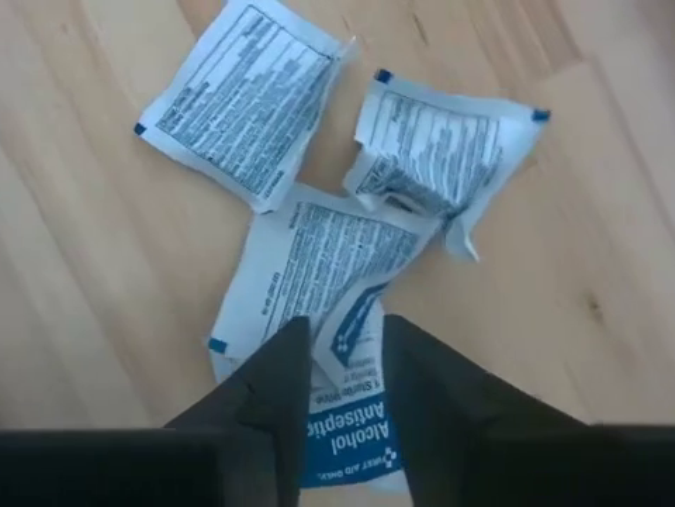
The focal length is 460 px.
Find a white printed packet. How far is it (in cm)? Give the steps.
Pixel: (231, 121)
Opposite edges: (190, 54), (313, 134)
Size in the image = sqrt((313 - 190)^2 + (134 - 54)^2) = 147 px
Real size: about 3.8 cm
Distance = focal length * real size / size in the image = 460 * 3.8 / 147 = 11.9 cm
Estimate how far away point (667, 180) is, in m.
0.131
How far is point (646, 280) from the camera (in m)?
0.133
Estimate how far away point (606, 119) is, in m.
0.127
